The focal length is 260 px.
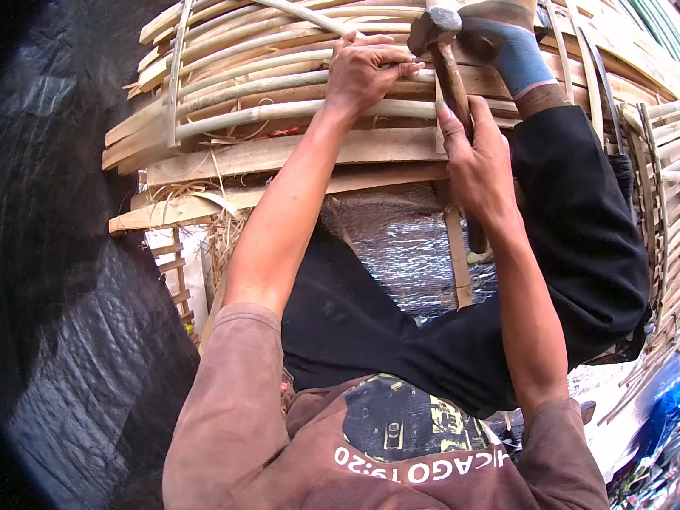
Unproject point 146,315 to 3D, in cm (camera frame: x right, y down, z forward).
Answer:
(-46.9, 14.3, 48.7)

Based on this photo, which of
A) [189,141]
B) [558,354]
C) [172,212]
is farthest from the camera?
[172,212]

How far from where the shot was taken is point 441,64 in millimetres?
184

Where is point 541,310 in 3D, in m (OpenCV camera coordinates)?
(0.201, 0.058, 0.200)

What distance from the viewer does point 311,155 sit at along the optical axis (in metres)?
0.262

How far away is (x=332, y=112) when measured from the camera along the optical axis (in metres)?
0.267

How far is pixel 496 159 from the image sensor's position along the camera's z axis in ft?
0.624

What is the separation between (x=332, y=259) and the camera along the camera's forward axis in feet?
1.624

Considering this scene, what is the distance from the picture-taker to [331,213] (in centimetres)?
47.9

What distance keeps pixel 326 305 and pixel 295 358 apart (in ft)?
0.360

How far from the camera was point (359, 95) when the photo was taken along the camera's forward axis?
0.842 feet

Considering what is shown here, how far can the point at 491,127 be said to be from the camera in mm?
187

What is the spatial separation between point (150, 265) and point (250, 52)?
58.9cm

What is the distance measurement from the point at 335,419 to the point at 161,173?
54.6cm

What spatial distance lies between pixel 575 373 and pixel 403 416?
0.530 m

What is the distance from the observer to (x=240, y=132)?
0.385 meters

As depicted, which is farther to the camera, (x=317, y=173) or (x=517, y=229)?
(x=317, y=173)

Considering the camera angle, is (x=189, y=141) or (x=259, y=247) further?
(x=189, y=141)

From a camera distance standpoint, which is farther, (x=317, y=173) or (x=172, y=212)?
(x=172, y=212)

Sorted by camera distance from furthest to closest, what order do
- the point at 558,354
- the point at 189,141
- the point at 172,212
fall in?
1. the point at 172,212
2. the point at 189,141
3. the point at 558,354

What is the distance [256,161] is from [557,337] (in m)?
0.476

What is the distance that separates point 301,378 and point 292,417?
7.5 cm

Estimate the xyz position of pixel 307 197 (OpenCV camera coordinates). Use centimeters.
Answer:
(-3.4, -6.0, 26.4)
